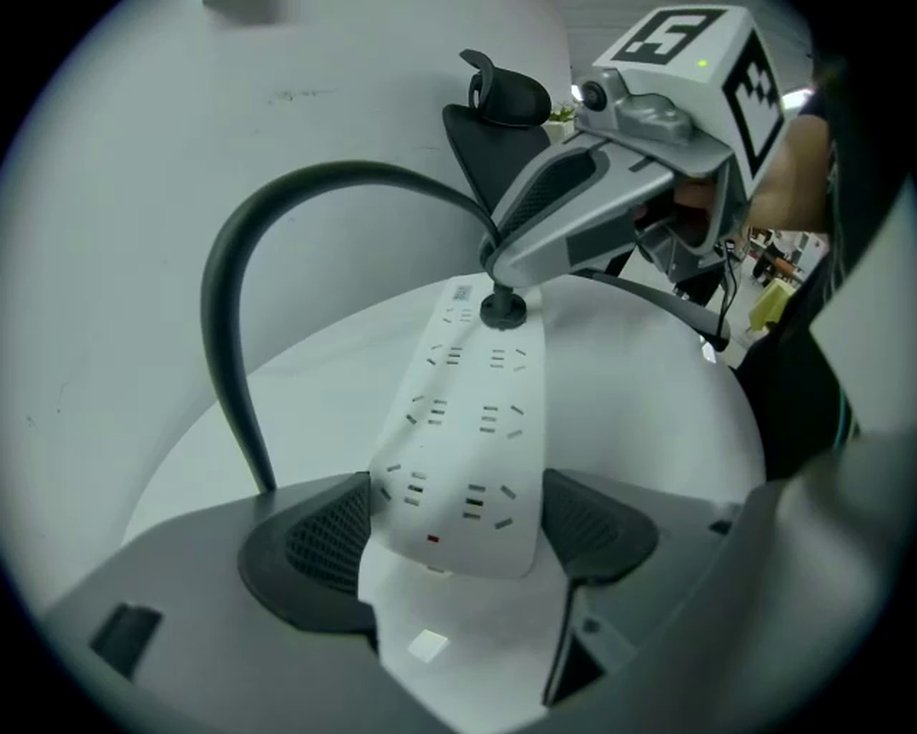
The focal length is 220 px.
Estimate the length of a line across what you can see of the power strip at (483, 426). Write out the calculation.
Actual size ≈ 10.1 cm
Edges: (386, 422), (544, 429)
Size in the image = √((544 − 386)² + (429 − 422)²) = 158 px
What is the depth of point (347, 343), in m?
0.23
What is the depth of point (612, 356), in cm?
16.4
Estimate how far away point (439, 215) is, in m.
0.46
